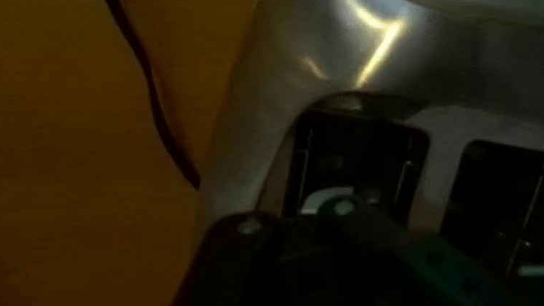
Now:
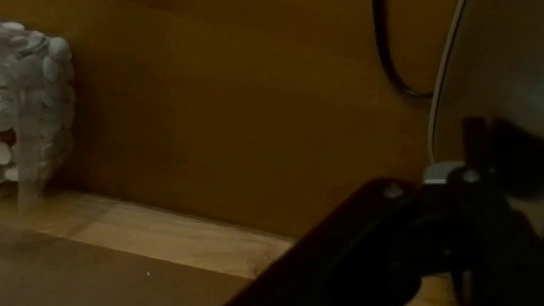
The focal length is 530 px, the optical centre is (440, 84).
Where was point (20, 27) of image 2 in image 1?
out of view
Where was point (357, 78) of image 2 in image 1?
[170, 199]
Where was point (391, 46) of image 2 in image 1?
[194, 165]
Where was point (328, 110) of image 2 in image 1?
[150, 233]
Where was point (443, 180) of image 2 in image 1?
on the gripper
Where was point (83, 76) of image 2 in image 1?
out of view
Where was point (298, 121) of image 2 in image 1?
[124, 248]
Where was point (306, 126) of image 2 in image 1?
[134, 251]
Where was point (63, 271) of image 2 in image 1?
out of view
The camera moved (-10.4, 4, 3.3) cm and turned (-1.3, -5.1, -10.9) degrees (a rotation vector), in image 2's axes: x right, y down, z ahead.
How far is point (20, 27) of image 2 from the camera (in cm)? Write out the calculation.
Same point in image 1: out of view, so can't triangulate
Estimated depth ≈ 32.6 cm
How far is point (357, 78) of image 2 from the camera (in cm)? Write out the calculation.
Same point in image 1: (170, 199)
Lens distortion: small
Without the rotation = (170, 199) rotated by (1.3, 5.1, 10.9) degrees = (213, 136)
Disparity in x = 213 - 357 = -144 px
Pixels from centre = 213 - 440 = -227 px
Depth = (focal length * move right - pixels from centre * move ahead) / disparity = (530 * (-10.4) - (-227) * 3.3) / (-144) = (-5512 - (-749.1)) / (-144) = -4762.9 / (-144) = 33.1 cm
